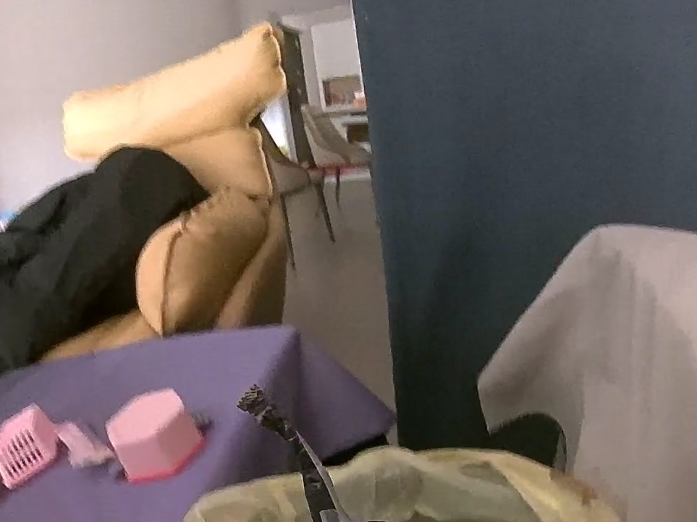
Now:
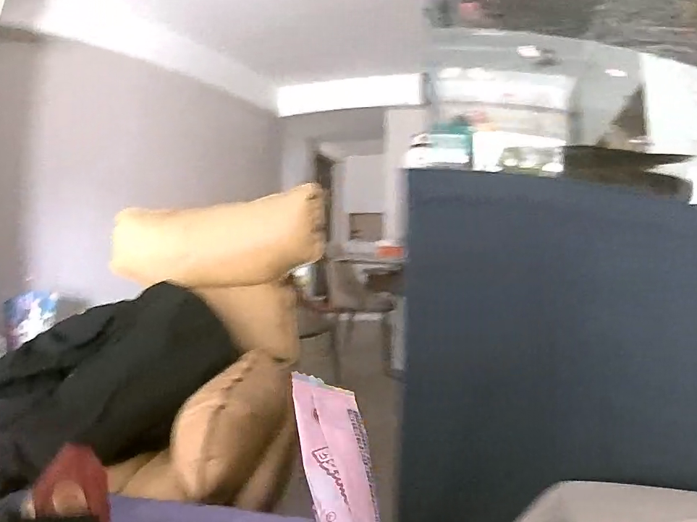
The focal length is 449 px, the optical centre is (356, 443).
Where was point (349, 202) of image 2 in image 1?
[321, 69]
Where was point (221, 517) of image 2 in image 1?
[187, 343]
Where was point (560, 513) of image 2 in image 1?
[606, 253]
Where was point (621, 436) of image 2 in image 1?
[659, 175]
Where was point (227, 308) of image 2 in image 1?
[189, 157]
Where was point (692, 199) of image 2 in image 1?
out of view
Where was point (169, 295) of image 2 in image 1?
[123, 156]
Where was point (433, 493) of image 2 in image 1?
[434, 259]
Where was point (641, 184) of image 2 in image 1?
out of view
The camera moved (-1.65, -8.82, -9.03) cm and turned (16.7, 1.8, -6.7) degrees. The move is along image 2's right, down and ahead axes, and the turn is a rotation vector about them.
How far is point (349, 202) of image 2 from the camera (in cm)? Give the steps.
Same point in image 1: (321, 69)
Lens distortion: too large to triangulate
Depth ≈ 456.6 cm
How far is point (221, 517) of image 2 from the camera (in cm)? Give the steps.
Same point in image 1: (187, 343)
Lens distortion: too large to triangulate
Depth ≈ 53.7 cm
